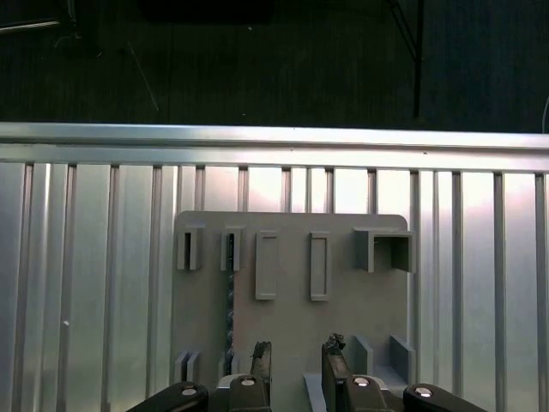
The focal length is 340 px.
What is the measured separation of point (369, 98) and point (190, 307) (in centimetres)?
104.8

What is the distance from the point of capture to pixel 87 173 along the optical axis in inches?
12.28

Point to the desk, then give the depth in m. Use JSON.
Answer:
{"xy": [104, 275], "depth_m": 0.306}

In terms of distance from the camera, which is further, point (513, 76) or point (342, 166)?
point (513, 76)

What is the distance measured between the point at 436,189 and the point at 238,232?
188mm

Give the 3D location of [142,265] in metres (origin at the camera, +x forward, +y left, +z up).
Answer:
(0.307, 0.118, -0.050)

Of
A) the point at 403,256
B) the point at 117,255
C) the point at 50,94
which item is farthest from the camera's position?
the point at 50,94

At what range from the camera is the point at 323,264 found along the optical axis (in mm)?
294

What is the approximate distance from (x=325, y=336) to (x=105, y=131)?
0.895 ft

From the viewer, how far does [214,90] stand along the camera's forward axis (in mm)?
1140

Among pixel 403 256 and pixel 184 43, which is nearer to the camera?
pixel 403 256

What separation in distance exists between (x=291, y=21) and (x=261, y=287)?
1130mm

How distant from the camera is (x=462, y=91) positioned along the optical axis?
1.17 m

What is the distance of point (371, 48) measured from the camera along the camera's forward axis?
3.811 feet

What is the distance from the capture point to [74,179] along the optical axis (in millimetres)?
315

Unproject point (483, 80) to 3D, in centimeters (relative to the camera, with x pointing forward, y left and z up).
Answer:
(117.3, -73.3, 45.5)

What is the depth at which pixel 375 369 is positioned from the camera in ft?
0.96

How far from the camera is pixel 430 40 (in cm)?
117.4

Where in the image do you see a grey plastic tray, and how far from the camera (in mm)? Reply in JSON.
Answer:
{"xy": [292, 258], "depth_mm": 303}
